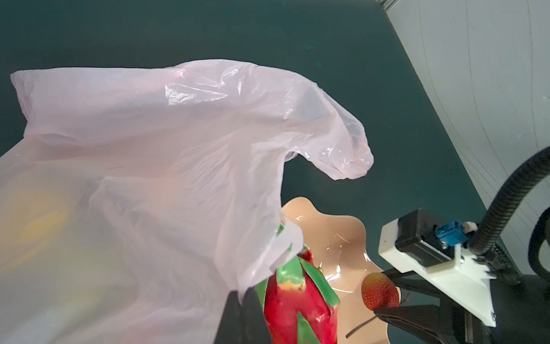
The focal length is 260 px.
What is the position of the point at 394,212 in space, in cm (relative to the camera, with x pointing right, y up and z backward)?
(21.4, -6.8, -50.8)

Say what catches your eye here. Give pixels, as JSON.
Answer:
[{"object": "plastic bag", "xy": [136, 163]}]

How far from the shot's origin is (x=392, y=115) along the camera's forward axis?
1.937ft

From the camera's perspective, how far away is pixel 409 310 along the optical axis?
274 mm

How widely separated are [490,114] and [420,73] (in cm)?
17.9

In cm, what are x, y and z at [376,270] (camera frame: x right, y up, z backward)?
(13.7, -12.7, -38.1)

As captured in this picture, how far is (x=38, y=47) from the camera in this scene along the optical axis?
0.984 ft

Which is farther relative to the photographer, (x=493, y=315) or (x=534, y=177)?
(x=493, y=315)

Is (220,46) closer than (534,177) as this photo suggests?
No

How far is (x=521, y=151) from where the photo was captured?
0.597 metres

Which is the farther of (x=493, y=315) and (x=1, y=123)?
(x=1, y=123)

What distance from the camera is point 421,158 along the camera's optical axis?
590mm

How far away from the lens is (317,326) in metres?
0.260

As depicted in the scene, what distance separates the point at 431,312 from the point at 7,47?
55.6 cm

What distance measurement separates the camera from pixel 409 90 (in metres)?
0.646

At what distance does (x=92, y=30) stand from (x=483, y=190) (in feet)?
2.765

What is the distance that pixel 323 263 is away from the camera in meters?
0.395

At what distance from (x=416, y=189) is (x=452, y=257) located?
0.370 m
